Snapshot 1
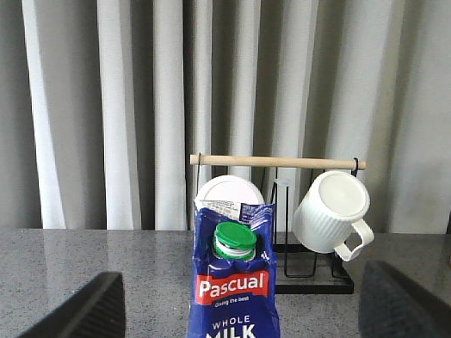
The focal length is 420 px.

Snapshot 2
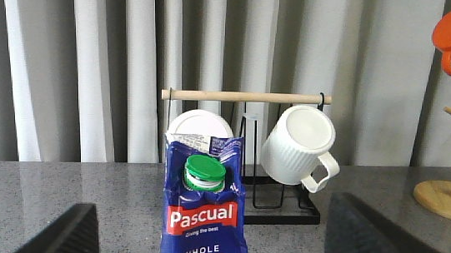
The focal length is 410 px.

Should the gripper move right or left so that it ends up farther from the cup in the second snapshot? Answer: Left
